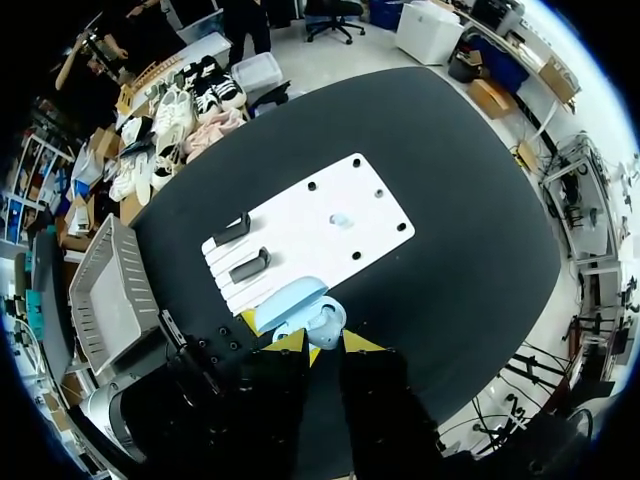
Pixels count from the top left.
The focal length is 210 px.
Give me the direct distance from the spot at pixel (241, 180) to the flat white perforated board at pixel (301, 235). (Unit: m) The straight-line distance between the spot at pixel (241, 180) and the flat white perforated board at pixel (301, 235) is 0.145 m.
Distance of the flat white perforated board at pixel (301, 235) from the lens? (Unit: m) The depth at the flat white perforated board at pixel (301, 235) is 0.298 m.
The spot at pixel (241, 180) is it farther from camera than the spot at pixel (298, 301)? yes
What's the range from the camera to the spot at pixel (367, 102)? (Unit: m) The range from the camera to the spot at pixel (367, 102) is 0.340 m.
How much more distant from the viewpoint is the spot at pixel (440, 173) than the spot at pixel (335, 426)? (Unit: m) Taking the spot at pixel (335, 426) as the reference, the spot at pixel (440, 173) is farther away by 0.052 m.
